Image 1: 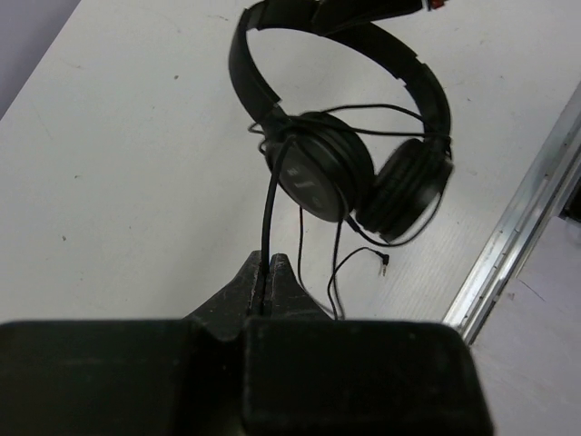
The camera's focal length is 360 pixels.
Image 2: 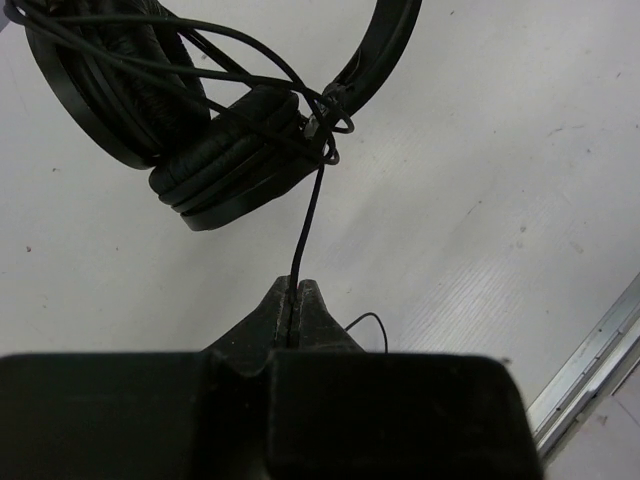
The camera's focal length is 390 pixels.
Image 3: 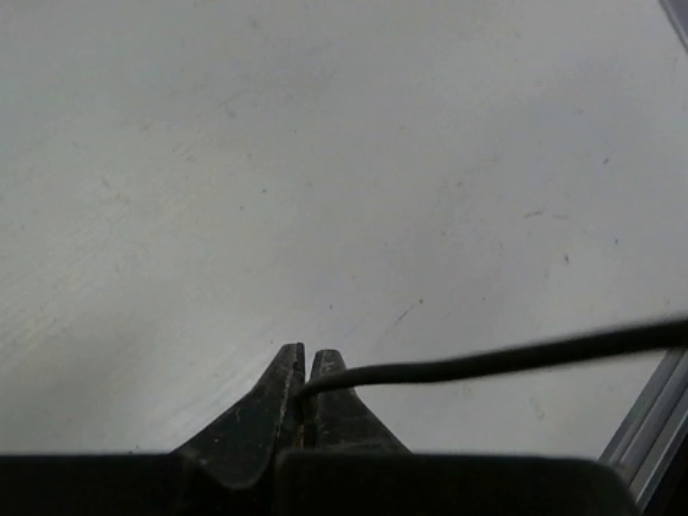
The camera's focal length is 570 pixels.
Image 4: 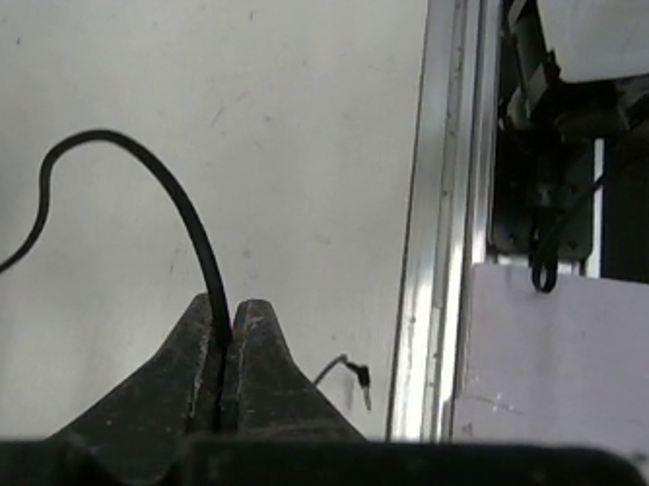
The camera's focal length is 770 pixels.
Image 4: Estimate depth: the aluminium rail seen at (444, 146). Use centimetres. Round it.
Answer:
About 56 centimetres
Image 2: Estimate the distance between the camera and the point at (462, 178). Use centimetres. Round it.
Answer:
About 39 centimetres
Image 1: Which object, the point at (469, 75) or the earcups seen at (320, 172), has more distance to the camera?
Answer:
The point at (469, 75)
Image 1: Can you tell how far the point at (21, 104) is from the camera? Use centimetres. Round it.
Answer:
About 55 centimetres
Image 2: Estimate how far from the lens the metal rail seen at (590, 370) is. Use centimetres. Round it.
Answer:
About 36 centimetres
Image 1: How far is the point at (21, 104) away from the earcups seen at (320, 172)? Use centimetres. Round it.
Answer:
About 58 centimetres
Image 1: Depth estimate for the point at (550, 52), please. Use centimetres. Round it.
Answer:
About 45 centimetres
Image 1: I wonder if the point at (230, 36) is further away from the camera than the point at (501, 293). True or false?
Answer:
True
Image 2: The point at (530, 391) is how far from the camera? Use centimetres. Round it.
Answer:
About 36 centimetres
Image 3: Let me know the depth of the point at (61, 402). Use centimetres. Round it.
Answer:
About 21 centimetres
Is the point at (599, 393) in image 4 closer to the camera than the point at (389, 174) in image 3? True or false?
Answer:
False
